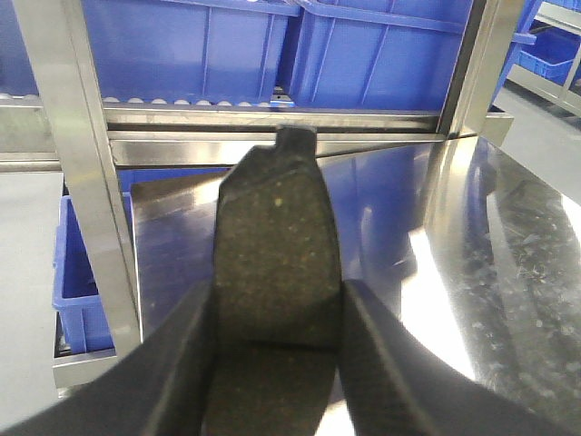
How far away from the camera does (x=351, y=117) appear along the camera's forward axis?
763 millimetres

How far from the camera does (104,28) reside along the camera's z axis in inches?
25.20

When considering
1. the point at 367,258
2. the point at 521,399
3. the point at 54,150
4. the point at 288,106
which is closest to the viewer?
the point at 521,399

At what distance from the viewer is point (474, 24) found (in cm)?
69.0

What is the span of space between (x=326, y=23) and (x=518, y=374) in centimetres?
53.5

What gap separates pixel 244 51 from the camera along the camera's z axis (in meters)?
0.723

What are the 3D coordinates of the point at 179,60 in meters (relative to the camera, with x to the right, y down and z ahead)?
(-0.156, -0.216, 0.701)

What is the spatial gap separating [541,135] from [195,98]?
8.351ft

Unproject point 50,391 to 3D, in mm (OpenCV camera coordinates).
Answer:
(-640, 541, 1258)

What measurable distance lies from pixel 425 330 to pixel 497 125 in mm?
598

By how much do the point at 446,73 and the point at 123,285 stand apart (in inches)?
26.56

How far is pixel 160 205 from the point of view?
1.975ft

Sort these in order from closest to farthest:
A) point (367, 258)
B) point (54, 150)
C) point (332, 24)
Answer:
point (367, 258)
point (54, 150)
point (332, 24)

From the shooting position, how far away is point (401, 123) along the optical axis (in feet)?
2.655

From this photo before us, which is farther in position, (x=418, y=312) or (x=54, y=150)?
(x=54, y=150)

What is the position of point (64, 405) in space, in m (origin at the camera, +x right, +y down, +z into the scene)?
(-0.033, 0.031, 0.068)

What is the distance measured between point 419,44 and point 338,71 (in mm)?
150

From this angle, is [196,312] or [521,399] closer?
[196,312]

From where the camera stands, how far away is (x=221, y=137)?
0.675 metres

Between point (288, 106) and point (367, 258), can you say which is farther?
point (288, 106)

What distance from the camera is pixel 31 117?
1.924ft

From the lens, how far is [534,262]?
53.9 centimetres

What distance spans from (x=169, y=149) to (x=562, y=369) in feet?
1.740
